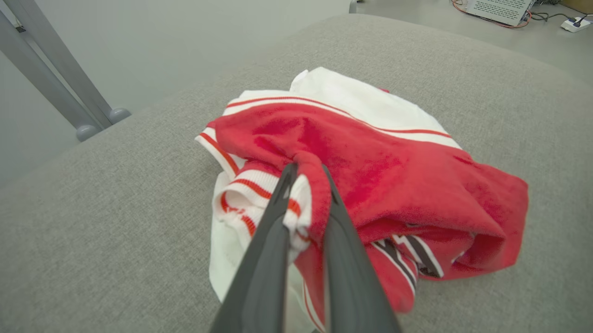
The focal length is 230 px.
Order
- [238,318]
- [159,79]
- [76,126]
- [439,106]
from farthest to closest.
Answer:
1. [159,79]
2. [76,126]
3. [439,106]
4. [238,318]

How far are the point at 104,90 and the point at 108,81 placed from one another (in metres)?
0.022

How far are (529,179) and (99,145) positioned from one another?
413 millimetres

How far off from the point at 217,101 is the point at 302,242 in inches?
9.05

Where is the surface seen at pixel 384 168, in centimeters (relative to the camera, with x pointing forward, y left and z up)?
(10.8, -4.2, -0.5)

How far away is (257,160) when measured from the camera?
112mm

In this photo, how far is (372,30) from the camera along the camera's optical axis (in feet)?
1.365

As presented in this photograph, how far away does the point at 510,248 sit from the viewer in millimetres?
126

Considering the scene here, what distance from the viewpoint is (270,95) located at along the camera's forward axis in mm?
136

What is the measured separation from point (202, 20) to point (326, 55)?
0.376m

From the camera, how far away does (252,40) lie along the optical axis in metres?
0.672

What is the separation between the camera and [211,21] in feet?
1.814

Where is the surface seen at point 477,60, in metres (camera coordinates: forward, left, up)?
(0.330, -0.273, 0.148)

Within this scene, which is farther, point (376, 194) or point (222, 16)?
point (222, 16)

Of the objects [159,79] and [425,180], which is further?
[159,79]

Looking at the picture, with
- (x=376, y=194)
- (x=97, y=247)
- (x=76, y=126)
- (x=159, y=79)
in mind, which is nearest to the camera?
(x=376, y=194)

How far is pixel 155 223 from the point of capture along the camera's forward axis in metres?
0.160

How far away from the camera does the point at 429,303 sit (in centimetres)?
12.7

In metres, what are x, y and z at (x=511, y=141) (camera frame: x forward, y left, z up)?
(0.216, -0.213, 0.017)

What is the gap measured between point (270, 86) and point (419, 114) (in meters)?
0.180

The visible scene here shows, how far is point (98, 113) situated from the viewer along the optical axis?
1.528 feet

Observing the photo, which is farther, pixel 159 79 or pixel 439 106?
pixel 159 79

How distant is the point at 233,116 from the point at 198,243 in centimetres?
8.9
